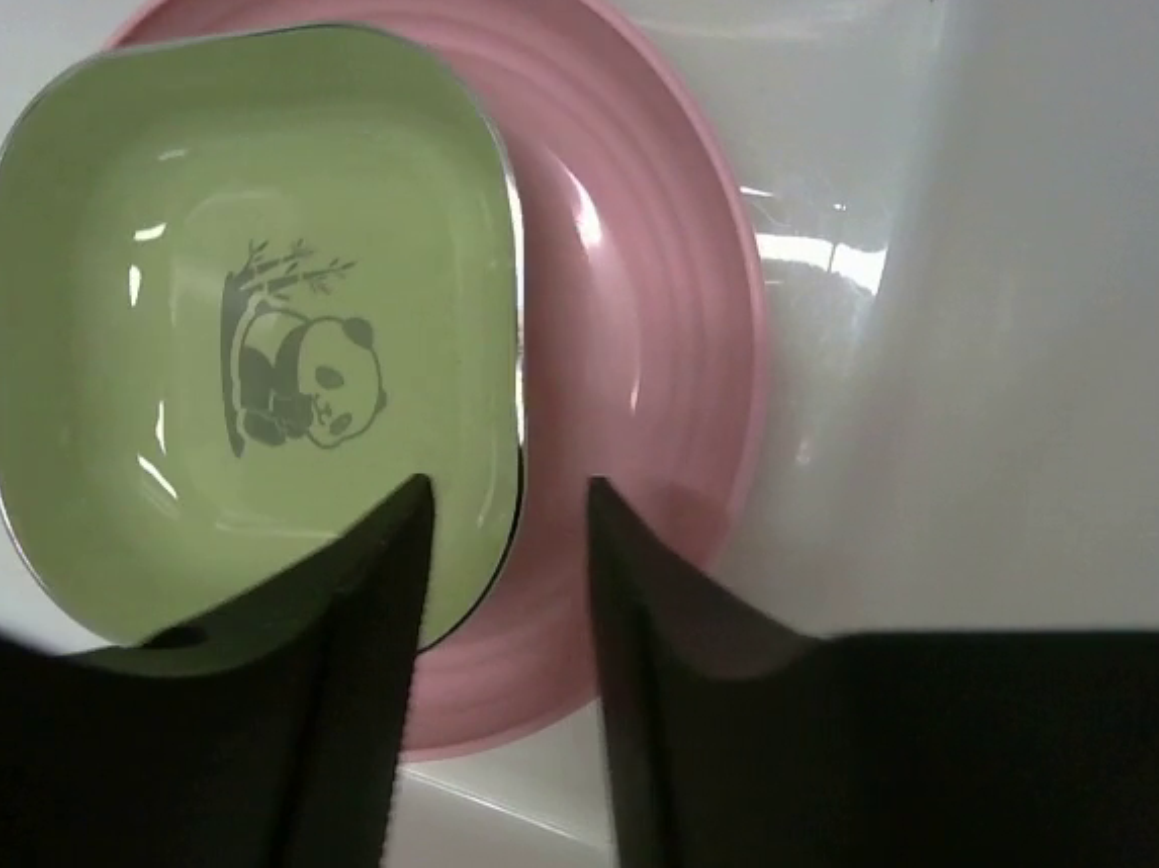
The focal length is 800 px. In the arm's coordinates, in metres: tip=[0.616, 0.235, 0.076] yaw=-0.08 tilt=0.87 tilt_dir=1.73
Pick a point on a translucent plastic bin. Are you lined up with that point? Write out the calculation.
Translucent plastic bin: at (866, 150)
Where the gripper would land if it went straight down: (535, 478)
Gap right in the picture ≈ 0.067 m
Gap up in the picture ≈ 0.072 m
Picture right, in the arm's axes = (cos(yaw), sin(yaw)) = (cos(-0.08), sin(-0.08)) = (0.997, -0.080)
Picture up, in the arm's axes = (-sin(yaw), cos(yaw)) = (0.080, 0.997)
Move = gap right × picture right + gap up × picture up = 0.067 × (0.997, -0.080) + 0.072 × (0.080, 0.997) = (0.073, 0.066) m
Goal = tip + move = (0.616, 0.235) + (0.073, 0.066) = (0.689, 0.301) m
Distance to move = √(0.073² + 0.066²) = 0.098 m
Lined up (within 0.02 m)? 0.098 ≥ 0.02, so no
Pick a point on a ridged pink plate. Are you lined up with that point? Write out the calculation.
Ridged pink plate: at (642, 312)
Where the gripper would land if it went straight down: (535, 478)
Gap right in the picture ≈ 0.019 m
Gap up in the picture ≈ 0.037 m
Picture right, in the arm's axes = (cos(yaw), sin(yaw)) = (cos(-0.08), sin(-0.08)) = (0.997, -0.080)
Picture up, in the arm's axes = (-sin(yaw), cos(yaw)) = (0.080, 0.997)
Move = gap right × picture right + gap up × picture up = 0.019 × (0.997, -0.080) + 0.037 × (0.080, 0.997) = (0.022, 0.035) m
Goal = tip + move = (0.616, 0.235) + (0.022, 0.035) = (0.638, 0.270) m
Distance to move = √(0.022² + 0.035²) = 0.041 m
Lined up (within 0.02 m)? 0.041 ≥ 0.02, so no
